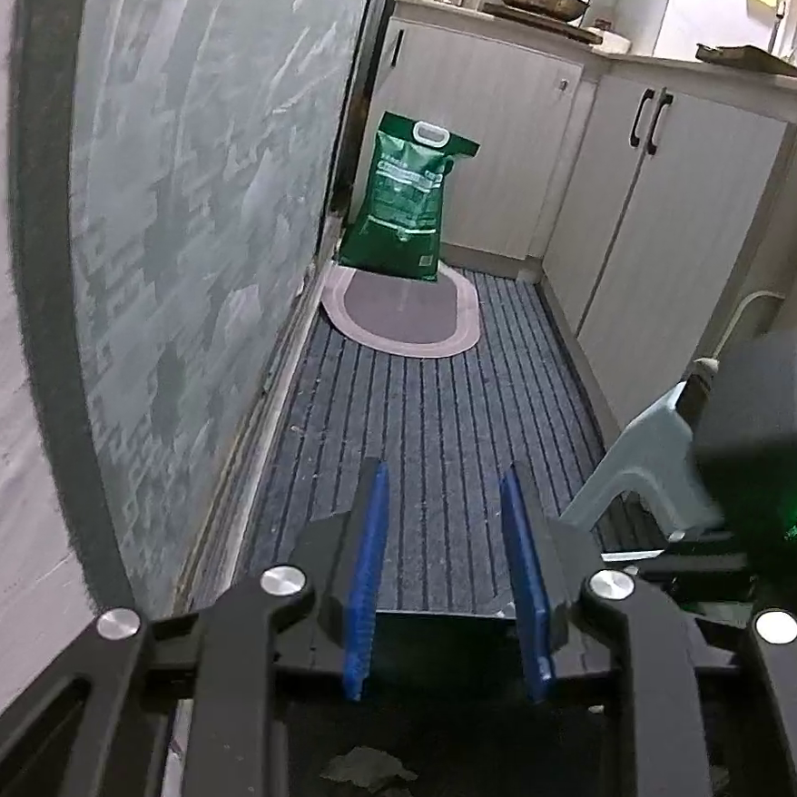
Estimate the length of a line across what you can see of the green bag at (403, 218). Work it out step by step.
Real size ≈ 41.8 cm
Endpoints: (386, 273), (432, 125)
Size in the image = √((432 - 386)² + (273 - 125)²) = 155 px
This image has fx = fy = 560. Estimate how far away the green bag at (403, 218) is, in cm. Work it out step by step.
Depth = focal length × real size / size in the image = 560 × 41.8 / 155 = 151.0 cm
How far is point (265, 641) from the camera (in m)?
0.064
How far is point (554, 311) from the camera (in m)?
1.453
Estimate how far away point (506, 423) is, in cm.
103.7
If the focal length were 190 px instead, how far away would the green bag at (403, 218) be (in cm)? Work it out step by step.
Depth = focal length × real size / size in the image = 190 × 41.8 / 155 = 51.2 cm
